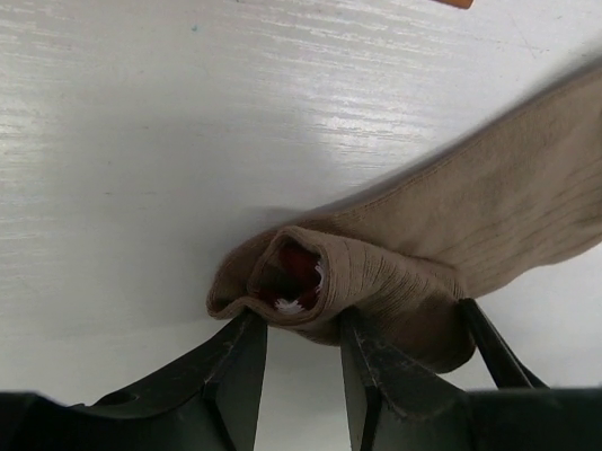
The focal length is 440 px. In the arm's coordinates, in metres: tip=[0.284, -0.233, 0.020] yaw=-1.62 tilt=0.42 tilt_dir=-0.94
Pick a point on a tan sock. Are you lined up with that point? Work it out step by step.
Tan sock: pixel (557, 175)
Spot straight below the gripper: (301, 313)
Offset right in the image: about 0.096 m
Offset up in the image: about 0.035 m
Image right, in the arm's axes = (cos(yaw), sin(yaw)) = (cos(-1.62), sin(-1.62)) = (-0.049, -0.999)
Image up, in the arm's axes = (-sin(yaw), cos(yaw)) = (0.999, -0.049)
Move = offset right * image right + offset up * image up = 0.096 * (-0.049, -0.999) + 0.035 * (0.999, -0.049) = (0.030, -0.098) m
Goal = tip + move = (0.284, -0.233) + (0.030, -0.098) = (0.314, -0.331) m
Distance to move = sqrt(0.030^2 + (-0.098)^2) = 0.102 m
Lined up (within 0.02 m)? 0.102 >= 0.02, so no
